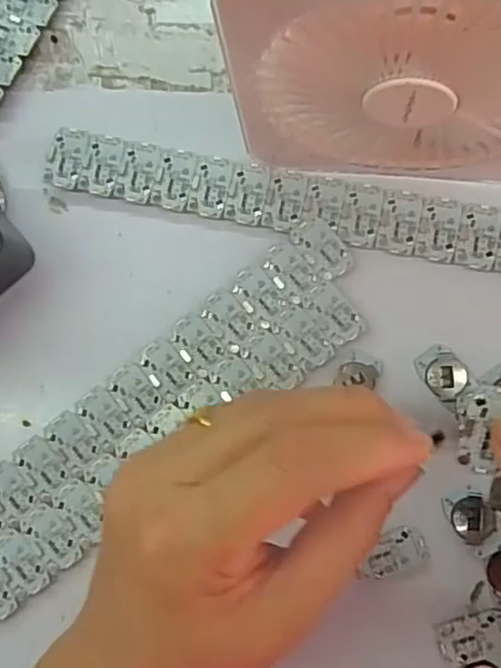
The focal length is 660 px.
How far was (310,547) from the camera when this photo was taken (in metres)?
0.20

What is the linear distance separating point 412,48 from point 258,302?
4.84 inches

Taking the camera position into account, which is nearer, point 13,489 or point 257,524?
point 257,524

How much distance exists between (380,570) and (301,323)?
0.373 feet

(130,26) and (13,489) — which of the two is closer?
(13,489)

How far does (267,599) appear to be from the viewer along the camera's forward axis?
0.19 m

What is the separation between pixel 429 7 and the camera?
23.4 centimetres

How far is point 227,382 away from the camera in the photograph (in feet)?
0.98

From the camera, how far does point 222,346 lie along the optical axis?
304mm

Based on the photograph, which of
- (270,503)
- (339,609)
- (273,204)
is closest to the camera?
(270,503)

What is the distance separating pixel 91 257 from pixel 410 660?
233 mm

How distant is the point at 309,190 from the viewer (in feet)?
1.02

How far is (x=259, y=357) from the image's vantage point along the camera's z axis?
0.987 ft

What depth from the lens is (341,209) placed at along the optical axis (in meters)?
0.31

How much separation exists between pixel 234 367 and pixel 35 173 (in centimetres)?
14.0

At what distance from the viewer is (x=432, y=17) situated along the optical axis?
234 millimetres

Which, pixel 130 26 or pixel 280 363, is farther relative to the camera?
pixel 130 26

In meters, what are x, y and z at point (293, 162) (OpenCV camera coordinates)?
(0.021, -0.081, 0.316)

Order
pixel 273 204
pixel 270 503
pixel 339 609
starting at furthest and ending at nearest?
pixel 273 204, pixel 339 609, pixel 270 503

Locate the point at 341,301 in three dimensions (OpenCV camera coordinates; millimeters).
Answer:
(42, -15, 301)

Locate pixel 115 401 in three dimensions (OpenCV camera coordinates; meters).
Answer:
(-0.062, 0.031, 0.304)

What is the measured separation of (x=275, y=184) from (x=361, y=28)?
0.299 feet

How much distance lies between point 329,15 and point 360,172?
0.292ft
